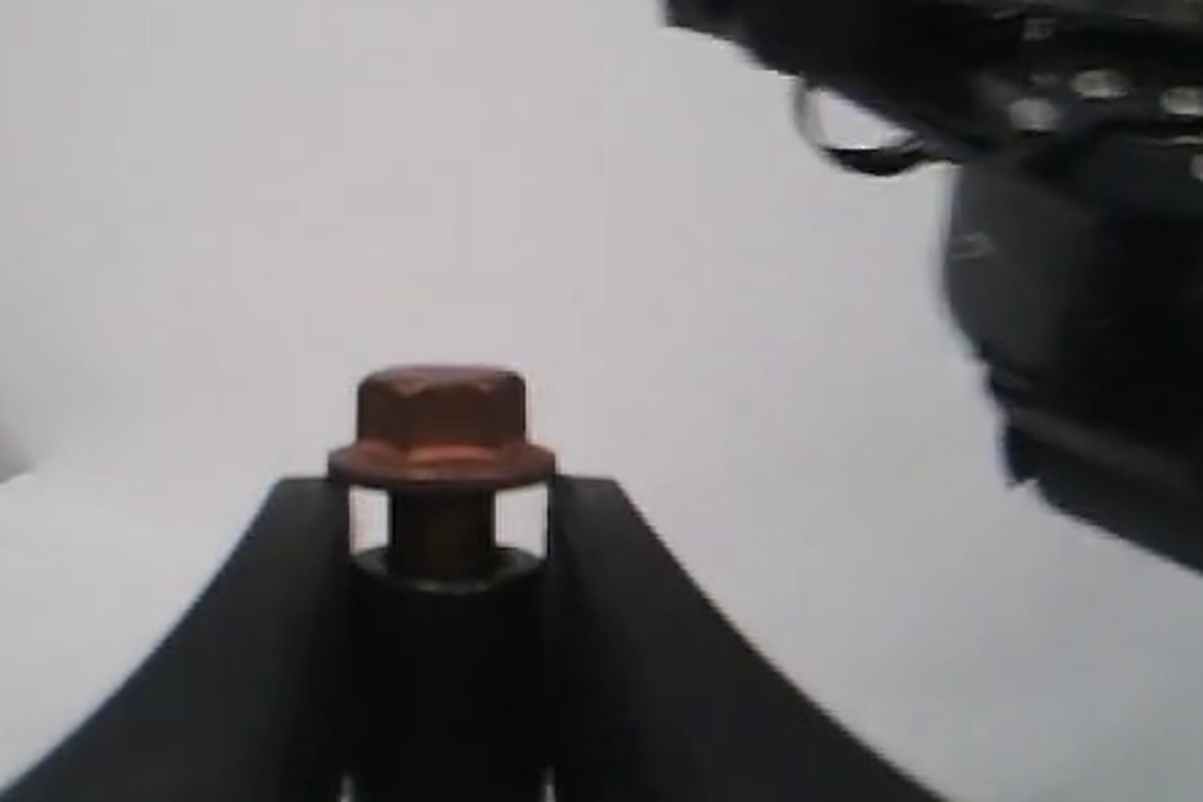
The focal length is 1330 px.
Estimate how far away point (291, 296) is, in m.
0.618
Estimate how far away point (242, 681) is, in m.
0.082
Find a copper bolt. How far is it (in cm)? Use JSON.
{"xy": [440, 442], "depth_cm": 10.9}
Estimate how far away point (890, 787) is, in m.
0.071
